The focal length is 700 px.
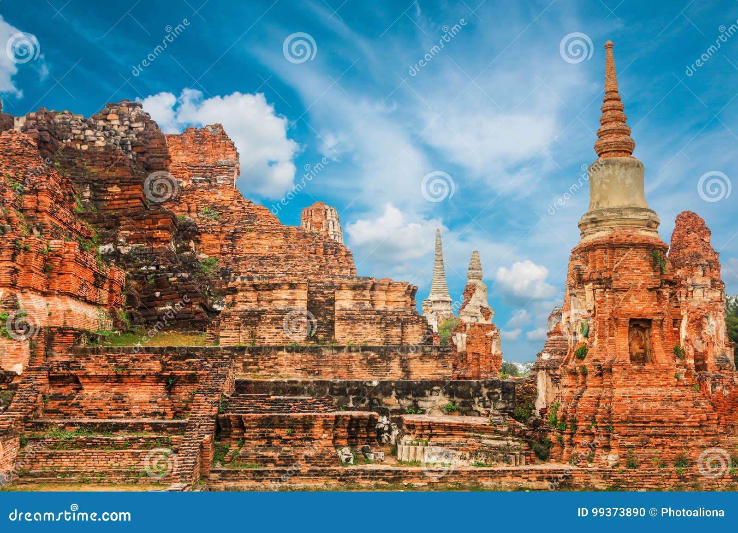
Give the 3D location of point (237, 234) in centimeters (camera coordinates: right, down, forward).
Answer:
(-425, -103, 2256)

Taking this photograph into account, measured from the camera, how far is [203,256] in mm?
21906

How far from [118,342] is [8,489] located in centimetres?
605

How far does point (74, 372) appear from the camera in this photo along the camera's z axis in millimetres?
13164

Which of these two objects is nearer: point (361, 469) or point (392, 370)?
point (361, 469)

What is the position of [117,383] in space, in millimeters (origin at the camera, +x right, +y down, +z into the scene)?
(-4760, 2221, 13203)

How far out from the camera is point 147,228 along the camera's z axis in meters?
20.2

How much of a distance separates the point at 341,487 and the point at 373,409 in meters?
3.03

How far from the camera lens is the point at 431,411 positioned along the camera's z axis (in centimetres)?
1396

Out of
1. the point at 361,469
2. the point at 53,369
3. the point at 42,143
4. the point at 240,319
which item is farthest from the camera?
the point at 42,143

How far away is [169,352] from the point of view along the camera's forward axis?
14305 millimetres

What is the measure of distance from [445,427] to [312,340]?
5051mm

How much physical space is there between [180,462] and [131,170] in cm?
1306

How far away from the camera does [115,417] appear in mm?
12820

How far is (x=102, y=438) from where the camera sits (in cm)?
1167

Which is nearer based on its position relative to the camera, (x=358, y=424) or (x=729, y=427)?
(x=358, y=424)

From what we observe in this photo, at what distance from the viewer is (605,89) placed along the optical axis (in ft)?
41.9

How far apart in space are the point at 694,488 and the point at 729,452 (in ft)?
2.93

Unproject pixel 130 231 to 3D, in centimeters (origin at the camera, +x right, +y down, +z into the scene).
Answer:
(-691, -103, 2020)

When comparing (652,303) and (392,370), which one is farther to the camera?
(392,370)

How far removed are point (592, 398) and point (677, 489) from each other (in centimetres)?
182

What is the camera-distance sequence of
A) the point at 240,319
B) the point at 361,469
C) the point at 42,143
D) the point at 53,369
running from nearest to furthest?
1. the point at 361,469
2. the point at 53,369
3. the point at 240,319
4. the point at 42,143

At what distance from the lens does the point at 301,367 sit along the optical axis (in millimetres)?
14930
